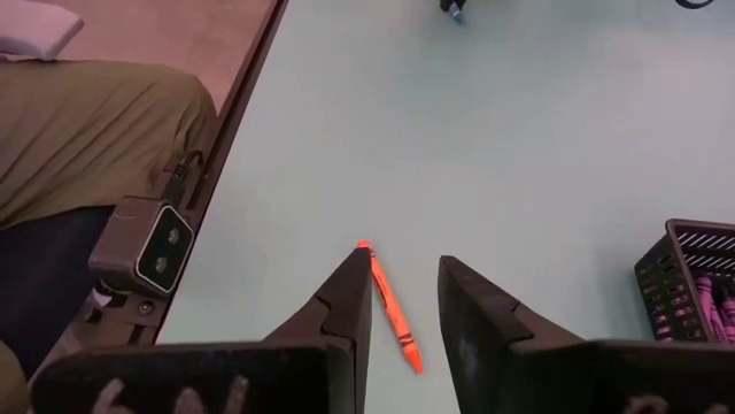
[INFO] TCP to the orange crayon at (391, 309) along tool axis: 10.3 centimeters
